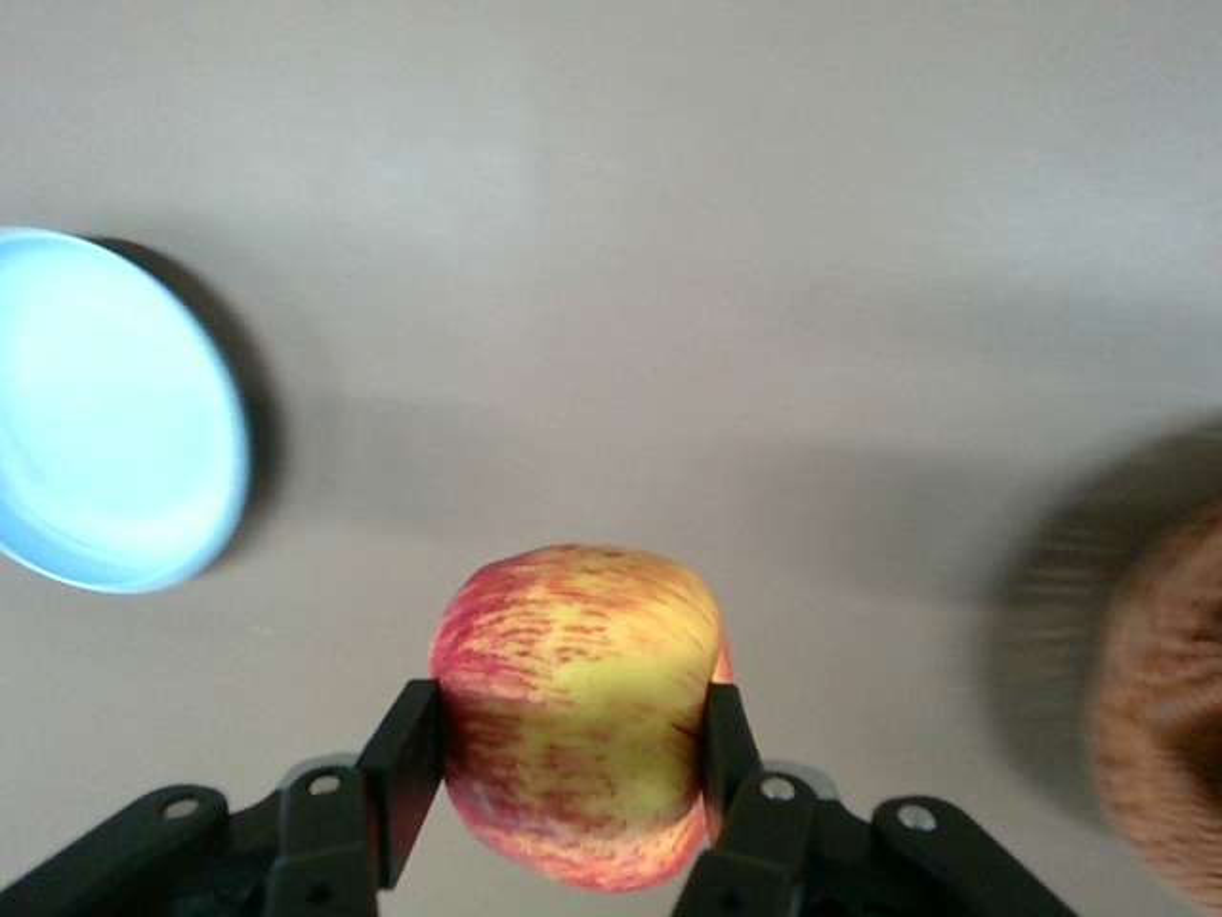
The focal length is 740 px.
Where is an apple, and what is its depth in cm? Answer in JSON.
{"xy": [577, 738], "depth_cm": 13.1}
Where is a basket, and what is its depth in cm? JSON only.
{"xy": [1165, 734], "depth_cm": 35.0}
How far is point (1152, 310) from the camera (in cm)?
32.8
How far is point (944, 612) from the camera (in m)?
0.380
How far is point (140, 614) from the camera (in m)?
0.451
